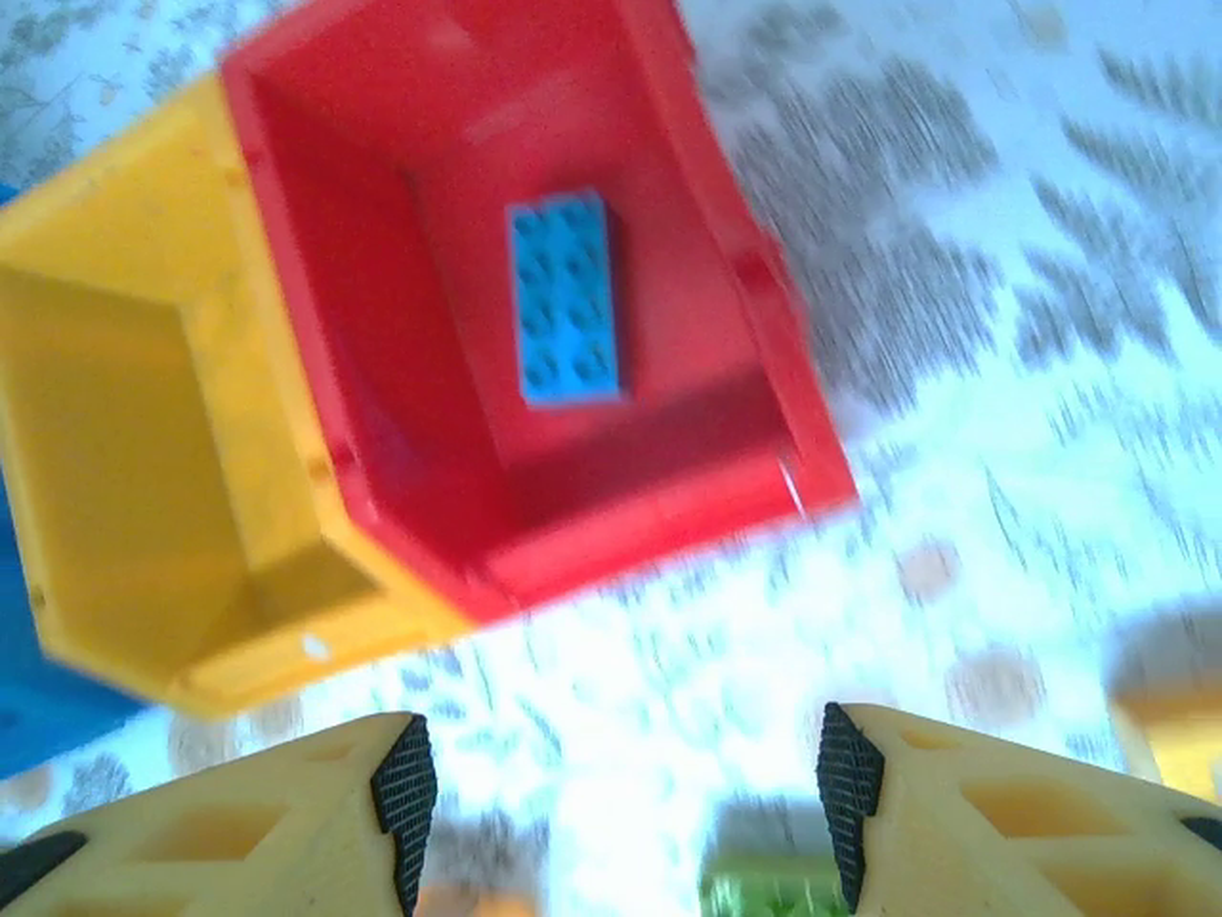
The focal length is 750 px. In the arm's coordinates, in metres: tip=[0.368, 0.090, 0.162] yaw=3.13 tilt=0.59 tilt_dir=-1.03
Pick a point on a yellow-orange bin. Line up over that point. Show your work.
Yellow-orange bin: pixel (201, 574)
Where the gripper would land: (780, 595)
Gap right in the picture ≈ -0.208 m
Gap up in the picture ≈ 0.007 m
Picture right, in the arm's axes = (cos(yaw), sin(yaw)) = (cos(3.13), sin(3.13)) = (-1.000, 0.012)
Picture up, in the arm's axes = (-sin(yaw), cos(yaw)) = (-0.012, -1.000)
Move = gap right × picture right + gap up × picture up = -0.208 × (-1.000, 0.012) + 0.007 × (-0.012, -1.000) = (0.208, -0.009) m
Goal = tip + move = (0.368, 0.090) + (0.208, -0.009) = (0.576, 0.081) m
Distance to move = √(0.208² + (-0.009)²) = 0.208 m
Lined up already (within 0.02 m)? 0.208 ≥ 0.02, so no
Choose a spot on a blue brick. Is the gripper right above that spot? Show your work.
Blue brick: pixel (558, 234)
Where the gripper would land: (780, 595)
Gap right in the picture ≈ -0.062 m
Gap up in the picture ≈ 0.115 m
Picture right, in the arm's axes = (cos(yaw), sin(yaw)) = (cos(3.13), sin(3.13)) = (-1.000, 0.012)
Picture up, in the arm's axes = (-sin(yaw), cos(yaw)) = (-0.012, -1.000)
Move = gap right × picture right + gap up × picture up = -0.062 × (-1.000, 0.012) + 0.115 × (-0.012, -1.000) = (0.061, -0.116) m
Goal = tip + move = (0.368, 0.090) + (0.061, -0.116) = (0.429, -0.026) m
Distance to move = √(0.061² + (-0.116)²) = 0.131 m
Lined up (within 0.02 m)? 0.131 ≥ 0.02, so no
